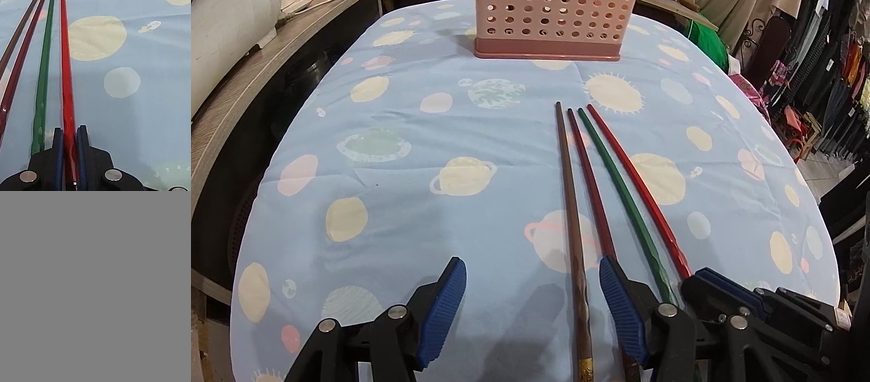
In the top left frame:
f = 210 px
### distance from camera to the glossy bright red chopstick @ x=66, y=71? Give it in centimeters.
Approx. 15.4 centimeters.

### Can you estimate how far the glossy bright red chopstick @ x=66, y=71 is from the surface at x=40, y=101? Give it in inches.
Approx. 1.2 inches.

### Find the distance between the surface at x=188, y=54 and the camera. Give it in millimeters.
Approx. 141 millimeters.

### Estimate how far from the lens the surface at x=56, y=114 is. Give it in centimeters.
Approx. 14.0 centimeters.

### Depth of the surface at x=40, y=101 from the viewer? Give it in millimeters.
Approx. 145 millimeters.

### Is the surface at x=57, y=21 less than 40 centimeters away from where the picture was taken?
Yep.

